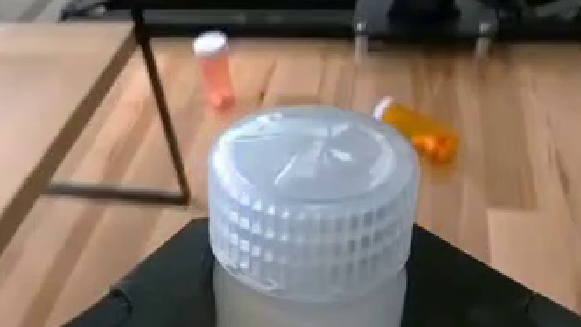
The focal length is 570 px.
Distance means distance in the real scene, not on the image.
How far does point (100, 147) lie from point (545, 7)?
1.344 ft

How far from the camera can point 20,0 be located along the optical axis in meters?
2.648

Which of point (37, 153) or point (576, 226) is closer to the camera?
point (37, 153)

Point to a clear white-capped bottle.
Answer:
(308, 275)

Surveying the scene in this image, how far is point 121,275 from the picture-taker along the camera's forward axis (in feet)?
1.230

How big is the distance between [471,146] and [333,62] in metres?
0.160

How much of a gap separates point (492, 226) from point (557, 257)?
4.2 centimetres

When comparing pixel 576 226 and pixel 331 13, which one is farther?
pixel 331 13

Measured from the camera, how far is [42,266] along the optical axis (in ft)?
1.264

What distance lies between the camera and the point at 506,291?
0.257ft

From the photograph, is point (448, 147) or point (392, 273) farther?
point (448, 147)

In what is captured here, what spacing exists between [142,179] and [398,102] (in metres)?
0.219

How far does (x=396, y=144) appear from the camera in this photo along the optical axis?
0.299 ft

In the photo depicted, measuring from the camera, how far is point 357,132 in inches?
3.69

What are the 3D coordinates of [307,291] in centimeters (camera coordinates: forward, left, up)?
(8.4, -0.2, -1.9)

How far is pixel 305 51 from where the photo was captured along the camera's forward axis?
54.8 centimetres

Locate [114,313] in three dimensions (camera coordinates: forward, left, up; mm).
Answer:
(67, 21, -18)

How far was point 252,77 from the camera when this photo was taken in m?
0.525
